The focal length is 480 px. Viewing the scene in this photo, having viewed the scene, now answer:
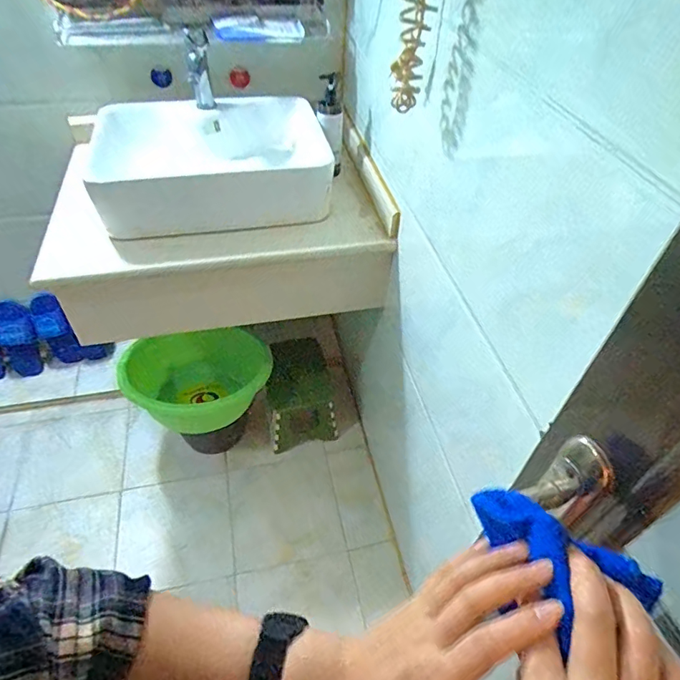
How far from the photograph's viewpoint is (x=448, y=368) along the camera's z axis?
0.936 m

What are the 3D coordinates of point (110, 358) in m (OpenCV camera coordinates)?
(-0.759, 0.060, 1.600)

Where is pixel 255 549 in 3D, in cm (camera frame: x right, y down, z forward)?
(-22.1, 54.5, 125.8)

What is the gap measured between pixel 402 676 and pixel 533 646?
77 millimetres

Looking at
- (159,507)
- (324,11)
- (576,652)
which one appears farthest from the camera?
(159,507)

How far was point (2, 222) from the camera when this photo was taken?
4.775 feet

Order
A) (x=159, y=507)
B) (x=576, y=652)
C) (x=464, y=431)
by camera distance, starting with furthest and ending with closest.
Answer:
(x=159, y=507), (x=464, y=431), (x=576, y=652)

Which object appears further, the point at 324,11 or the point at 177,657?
the point at 324,11

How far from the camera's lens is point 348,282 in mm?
1032

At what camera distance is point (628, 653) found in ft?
0.785

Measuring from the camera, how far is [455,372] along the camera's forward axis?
3.071 ft

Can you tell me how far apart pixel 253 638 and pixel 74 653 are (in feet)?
0.343

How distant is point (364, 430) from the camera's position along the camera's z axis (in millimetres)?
1480

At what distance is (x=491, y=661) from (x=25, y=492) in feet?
5.025

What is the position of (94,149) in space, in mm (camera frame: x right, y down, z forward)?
(-503, -390, 989)

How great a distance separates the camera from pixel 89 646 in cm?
27.9

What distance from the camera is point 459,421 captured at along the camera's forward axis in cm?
96.3

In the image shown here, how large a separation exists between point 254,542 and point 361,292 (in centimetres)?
72.4

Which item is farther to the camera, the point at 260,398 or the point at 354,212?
the point at 260,398

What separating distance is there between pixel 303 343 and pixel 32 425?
888mm

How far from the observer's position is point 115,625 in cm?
29.4

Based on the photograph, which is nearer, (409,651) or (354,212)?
(409,651)

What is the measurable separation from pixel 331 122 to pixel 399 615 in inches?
40.27
